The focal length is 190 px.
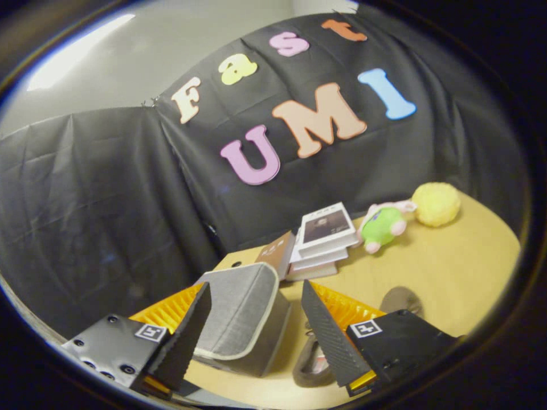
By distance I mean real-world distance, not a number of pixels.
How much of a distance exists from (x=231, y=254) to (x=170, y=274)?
370 mm

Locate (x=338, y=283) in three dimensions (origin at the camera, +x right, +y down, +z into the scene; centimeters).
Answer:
(17.7, 23.6, 43.4)

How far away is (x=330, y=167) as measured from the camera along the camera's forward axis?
2.789 feet

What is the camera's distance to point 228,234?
1150mm

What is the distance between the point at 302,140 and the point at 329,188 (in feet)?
0.976

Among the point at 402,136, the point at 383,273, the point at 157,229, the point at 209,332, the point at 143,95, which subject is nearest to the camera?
the point at 209,332

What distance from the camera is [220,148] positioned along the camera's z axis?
103.7 cm

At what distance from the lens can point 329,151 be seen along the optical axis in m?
0.827

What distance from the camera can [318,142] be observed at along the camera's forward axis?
0.828m

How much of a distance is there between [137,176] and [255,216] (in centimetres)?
77.1

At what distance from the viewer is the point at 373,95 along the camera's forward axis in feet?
2.074

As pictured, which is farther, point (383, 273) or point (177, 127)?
point (177, 127)

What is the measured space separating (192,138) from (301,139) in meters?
0.721

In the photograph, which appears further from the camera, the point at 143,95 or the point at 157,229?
the point at 143,95

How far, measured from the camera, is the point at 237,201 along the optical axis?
1.097 metres

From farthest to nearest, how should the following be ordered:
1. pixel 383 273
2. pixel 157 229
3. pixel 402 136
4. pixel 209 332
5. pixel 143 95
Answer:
pixel 143 95, pixel 157 229, pixel 402 136, pixel 383 273, pixel 209 332

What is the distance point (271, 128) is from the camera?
0.888 metres

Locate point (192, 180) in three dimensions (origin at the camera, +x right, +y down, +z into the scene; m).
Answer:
(-0.520, -0.185, 1.127)

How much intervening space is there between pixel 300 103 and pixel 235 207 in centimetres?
76.6

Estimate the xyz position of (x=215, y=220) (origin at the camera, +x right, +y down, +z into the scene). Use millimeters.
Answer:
(-363, 111, 1122)

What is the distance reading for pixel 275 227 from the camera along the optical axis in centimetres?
105.9

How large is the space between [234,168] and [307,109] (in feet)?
1.820

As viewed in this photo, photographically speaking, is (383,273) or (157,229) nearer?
(383,273)
